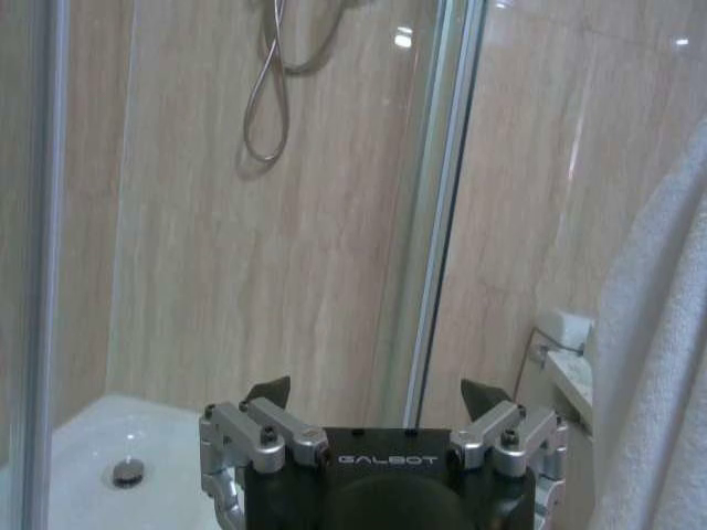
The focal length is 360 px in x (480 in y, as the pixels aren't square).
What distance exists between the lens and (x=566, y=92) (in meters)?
1.022

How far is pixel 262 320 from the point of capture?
1.010 metres

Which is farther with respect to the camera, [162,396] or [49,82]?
[162,396]

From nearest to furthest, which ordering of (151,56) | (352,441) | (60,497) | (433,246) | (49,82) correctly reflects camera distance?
1. (352,441)
2. (49,82)
3. (433,246)
4. (60,497)
5. (151,56)

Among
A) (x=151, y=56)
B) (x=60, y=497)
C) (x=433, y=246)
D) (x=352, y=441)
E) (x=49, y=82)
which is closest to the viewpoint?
(x=352, y=441)

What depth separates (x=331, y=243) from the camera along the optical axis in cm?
101.1

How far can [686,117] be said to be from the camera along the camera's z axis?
1035 millimetres

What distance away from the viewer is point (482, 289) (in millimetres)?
1044

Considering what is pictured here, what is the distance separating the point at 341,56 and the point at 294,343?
614 mm

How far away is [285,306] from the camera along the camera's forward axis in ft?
3.318

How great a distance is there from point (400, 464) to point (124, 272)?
1088 mm

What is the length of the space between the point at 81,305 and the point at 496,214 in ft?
3.668

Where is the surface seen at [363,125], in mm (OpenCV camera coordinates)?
(12, -301, 1001)

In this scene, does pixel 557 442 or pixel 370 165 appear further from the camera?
pixel 370 165

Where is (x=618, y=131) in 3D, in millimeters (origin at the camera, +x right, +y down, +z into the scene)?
(749, -299, 1038)

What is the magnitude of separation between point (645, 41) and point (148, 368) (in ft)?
5.143

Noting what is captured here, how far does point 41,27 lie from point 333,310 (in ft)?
2.673

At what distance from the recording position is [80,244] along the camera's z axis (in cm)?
86.7

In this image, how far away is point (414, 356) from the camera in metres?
0.672

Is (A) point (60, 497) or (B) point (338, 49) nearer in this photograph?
(A) point (60, 497)

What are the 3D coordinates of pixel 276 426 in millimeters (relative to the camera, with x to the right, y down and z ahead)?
(-32, 46, 138)

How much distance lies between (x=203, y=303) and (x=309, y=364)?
32.4cm

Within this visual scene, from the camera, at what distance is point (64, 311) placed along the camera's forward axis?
83.3 cm
